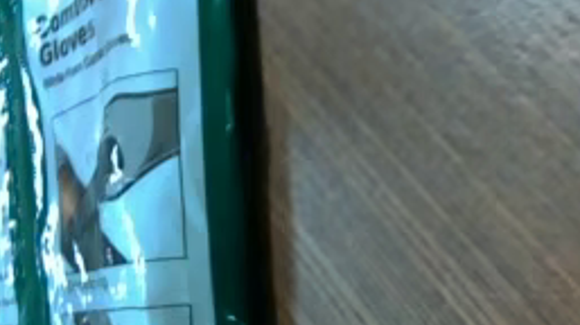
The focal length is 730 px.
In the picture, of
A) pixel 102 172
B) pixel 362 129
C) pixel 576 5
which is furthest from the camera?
pixel 102 172

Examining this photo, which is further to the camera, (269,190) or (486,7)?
(269,190)

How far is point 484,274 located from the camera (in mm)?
120

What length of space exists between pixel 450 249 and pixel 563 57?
0.121 ft

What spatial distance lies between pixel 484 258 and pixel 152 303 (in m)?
0.07

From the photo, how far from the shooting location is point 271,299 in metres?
0.15

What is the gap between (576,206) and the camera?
110 mm

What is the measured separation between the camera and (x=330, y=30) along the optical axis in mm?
144

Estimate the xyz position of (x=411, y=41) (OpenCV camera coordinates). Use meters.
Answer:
(0.022, -0.022, 0.132)

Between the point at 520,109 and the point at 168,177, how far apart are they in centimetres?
7.1

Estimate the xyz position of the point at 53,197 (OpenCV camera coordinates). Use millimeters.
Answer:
(-57, 9, 182)

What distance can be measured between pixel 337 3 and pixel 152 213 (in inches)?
2.20

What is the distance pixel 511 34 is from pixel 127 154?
0.08 m

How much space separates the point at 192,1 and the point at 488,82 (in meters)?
0.06

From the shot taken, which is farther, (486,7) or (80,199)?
(80,199)

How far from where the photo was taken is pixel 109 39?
0.532 ft

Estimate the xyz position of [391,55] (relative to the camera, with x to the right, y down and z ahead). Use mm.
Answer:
(19, -19, 135)

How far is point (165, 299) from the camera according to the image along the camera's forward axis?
14.9 cm

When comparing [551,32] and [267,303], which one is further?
[267,303]

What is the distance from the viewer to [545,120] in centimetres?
11.5

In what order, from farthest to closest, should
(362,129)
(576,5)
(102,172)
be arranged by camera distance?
1. (102,172)
2. (362,129)
3. (576,5)

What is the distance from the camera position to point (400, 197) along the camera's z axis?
0.432 ft

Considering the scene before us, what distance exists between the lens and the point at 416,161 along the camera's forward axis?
13.0 cm
